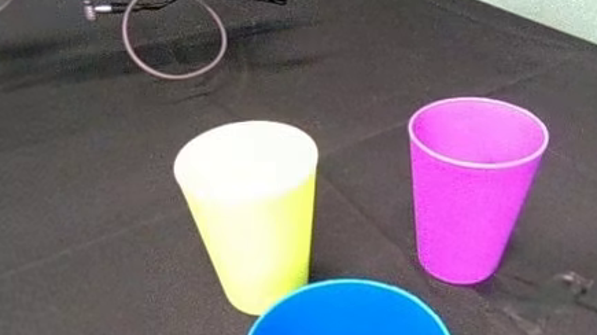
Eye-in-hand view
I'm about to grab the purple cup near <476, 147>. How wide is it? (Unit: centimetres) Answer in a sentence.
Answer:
The width across the purple cup near <476, 147> works out to 5.2 centimetres.
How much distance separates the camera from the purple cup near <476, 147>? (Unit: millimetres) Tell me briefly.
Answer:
The depth of the purple cup near <476, 147> is 290 millimetres.
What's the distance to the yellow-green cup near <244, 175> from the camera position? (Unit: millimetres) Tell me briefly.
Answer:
The yellow-green cup near <244, 175> sits 265 millimetres from the camera.
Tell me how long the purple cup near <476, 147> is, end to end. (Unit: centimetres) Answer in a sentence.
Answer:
At its longest, the purple cup near <476, 147> measures roughly 9.5 centimetres.
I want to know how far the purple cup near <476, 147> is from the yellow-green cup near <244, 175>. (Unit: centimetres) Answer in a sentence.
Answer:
In the real scene, the purple cup near <476, 147> and the yellow-green cup near <244, 175> are separated by 12.4 centimetres, point to point.
